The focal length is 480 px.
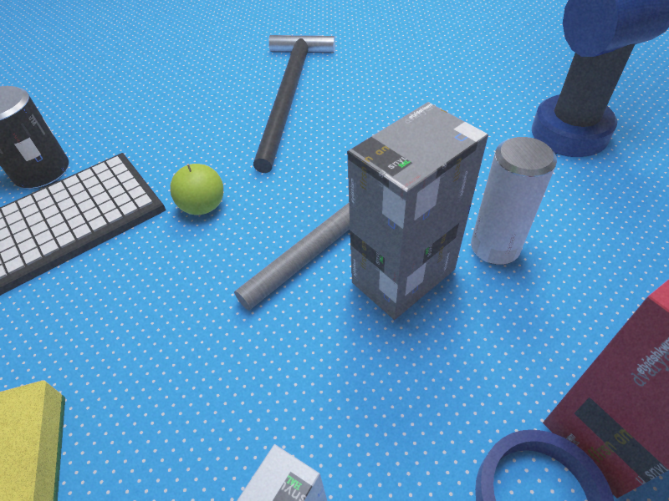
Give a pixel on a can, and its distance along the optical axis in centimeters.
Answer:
(28, 142), 57.9 centimeters

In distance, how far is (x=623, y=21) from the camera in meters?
0.479

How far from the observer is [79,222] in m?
0.559

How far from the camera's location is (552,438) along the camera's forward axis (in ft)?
1.225

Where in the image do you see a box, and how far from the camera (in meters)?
[411,204], 0.353 meters

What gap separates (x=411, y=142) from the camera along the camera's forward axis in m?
0.370

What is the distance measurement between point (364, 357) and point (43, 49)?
839 mm

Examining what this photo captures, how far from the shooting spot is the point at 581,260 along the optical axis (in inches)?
20.10

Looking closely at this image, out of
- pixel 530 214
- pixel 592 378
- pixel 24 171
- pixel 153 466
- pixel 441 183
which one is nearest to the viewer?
pixel 592 378

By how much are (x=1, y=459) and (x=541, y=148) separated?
515mm

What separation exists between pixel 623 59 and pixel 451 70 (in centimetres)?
27.5

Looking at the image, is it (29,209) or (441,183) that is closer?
(441,183)

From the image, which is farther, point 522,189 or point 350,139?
point 350,139

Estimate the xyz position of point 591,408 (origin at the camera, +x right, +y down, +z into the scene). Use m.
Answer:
(0.184, 0.113, 0.339)

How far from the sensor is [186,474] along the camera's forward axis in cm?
39.2

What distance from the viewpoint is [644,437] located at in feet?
1.011

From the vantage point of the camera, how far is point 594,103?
1.872ft

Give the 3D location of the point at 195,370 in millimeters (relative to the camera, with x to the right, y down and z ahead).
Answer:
(-132, 114, 451)

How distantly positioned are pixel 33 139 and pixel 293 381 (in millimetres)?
443

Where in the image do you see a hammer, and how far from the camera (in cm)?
(287,90), 70.0 cm
